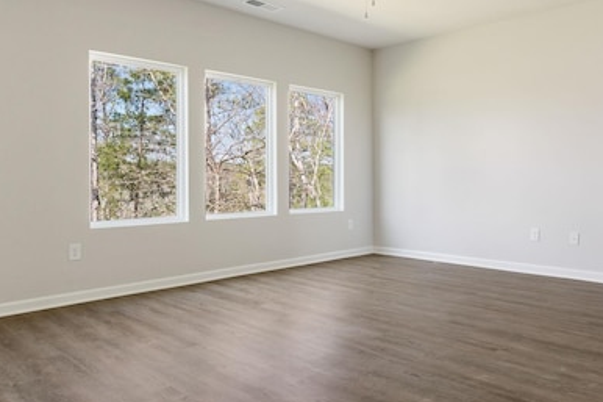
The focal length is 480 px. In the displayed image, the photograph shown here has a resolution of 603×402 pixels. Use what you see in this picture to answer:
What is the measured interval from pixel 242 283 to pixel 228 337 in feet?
5.42

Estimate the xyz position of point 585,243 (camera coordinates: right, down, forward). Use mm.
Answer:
(2941, 438, 4721)

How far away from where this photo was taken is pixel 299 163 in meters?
6.17

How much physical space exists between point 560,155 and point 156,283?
434cm

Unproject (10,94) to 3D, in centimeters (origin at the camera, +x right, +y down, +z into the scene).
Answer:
(-226, -85, 410)

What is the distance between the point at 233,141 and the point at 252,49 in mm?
1068

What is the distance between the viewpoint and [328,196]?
654 centimetres

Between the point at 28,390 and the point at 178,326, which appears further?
the point at 178,326

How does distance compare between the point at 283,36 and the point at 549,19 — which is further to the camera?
the point at 283,36

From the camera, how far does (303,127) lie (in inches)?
245

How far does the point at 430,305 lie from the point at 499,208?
2036mm

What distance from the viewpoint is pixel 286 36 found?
5.85m

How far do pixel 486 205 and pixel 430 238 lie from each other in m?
0.93

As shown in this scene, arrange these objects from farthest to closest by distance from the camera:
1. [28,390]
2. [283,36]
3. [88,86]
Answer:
[283,36], [88,86], [28,390]

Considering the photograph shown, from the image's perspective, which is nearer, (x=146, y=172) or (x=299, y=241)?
(x=146, y=172)

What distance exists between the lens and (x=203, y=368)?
2861mm

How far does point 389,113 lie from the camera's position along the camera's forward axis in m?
6.65

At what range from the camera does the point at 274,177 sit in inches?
230

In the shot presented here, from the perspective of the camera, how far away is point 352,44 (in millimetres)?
6561

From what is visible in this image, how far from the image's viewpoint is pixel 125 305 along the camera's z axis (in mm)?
4319

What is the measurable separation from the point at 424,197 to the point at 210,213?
2733mm

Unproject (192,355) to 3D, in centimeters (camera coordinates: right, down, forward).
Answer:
(-63, 93, 306)

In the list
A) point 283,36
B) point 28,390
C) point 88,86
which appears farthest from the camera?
point 283,36
